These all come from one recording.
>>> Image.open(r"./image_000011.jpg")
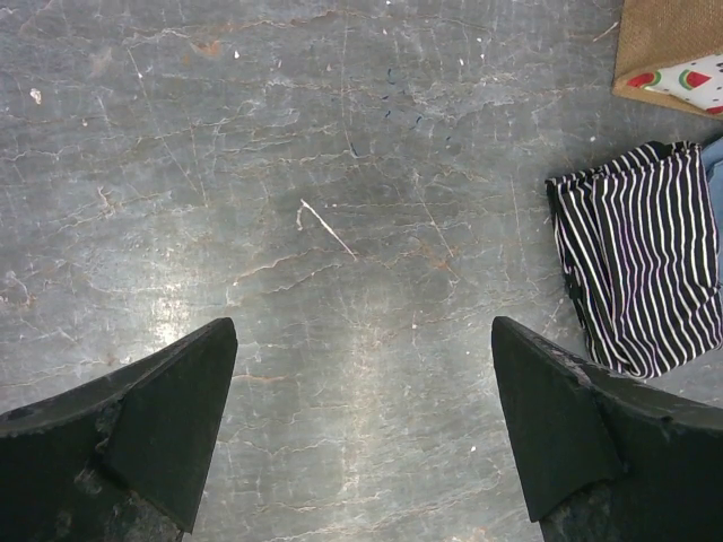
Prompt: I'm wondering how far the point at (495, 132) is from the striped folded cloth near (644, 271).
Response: Roughly 7.4 in.

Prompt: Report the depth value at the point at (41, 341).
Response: Roughly 12.8 in.

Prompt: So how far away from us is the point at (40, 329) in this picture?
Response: Roughly 12.8 in.

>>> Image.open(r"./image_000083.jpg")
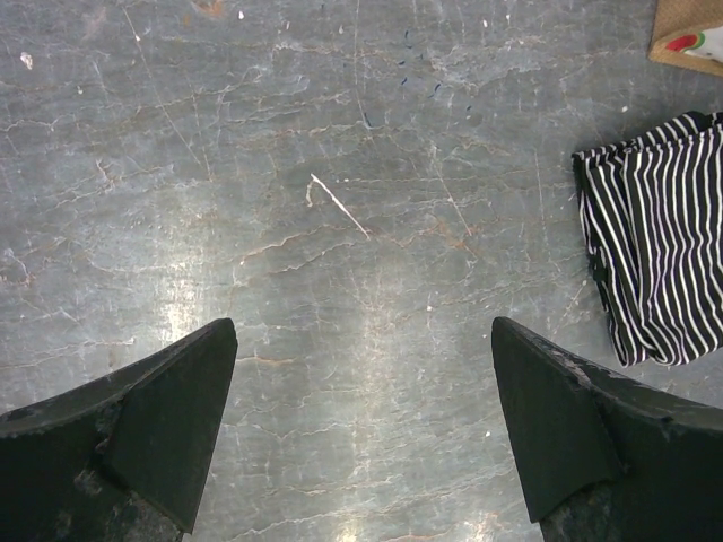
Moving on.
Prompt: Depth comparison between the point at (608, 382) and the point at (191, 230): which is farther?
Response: The point at (191, 230).

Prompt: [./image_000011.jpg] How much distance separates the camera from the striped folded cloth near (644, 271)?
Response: Roughly 15.8 in.

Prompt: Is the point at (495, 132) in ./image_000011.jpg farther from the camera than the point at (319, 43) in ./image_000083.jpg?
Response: Yes.

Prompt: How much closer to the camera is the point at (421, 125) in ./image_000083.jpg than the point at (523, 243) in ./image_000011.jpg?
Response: 2.5 in.

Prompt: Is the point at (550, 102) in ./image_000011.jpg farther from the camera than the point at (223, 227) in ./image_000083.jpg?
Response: Yes.

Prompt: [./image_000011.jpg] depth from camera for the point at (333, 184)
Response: Roughly 14.5 in.

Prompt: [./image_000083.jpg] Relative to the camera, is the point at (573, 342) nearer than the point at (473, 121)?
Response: No.

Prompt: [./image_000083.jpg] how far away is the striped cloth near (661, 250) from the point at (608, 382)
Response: Roughly 13.6 in.

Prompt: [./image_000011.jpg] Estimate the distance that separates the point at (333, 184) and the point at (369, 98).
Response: Roughly 3.1 in.

